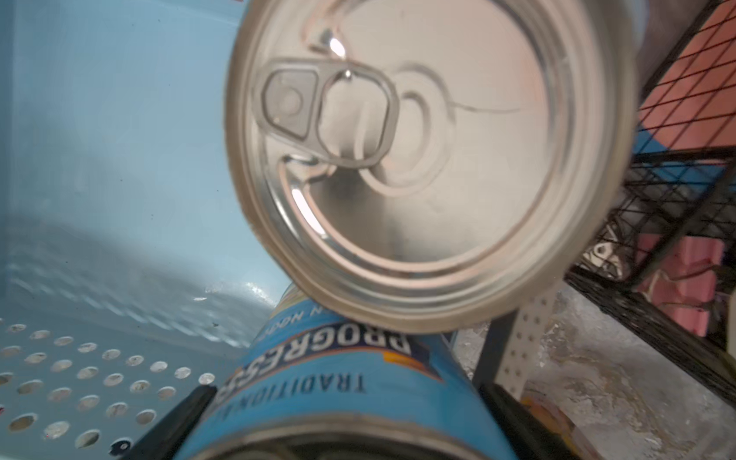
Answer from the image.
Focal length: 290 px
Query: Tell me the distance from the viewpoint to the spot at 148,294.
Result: 18 cm
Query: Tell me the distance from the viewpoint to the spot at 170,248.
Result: 18 cm
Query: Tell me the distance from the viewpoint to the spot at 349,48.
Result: 6 cm
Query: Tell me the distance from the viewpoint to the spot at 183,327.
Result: 19 cm
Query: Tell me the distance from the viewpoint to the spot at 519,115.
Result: 7 cm
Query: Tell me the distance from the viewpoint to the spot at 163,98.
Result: 17 cm
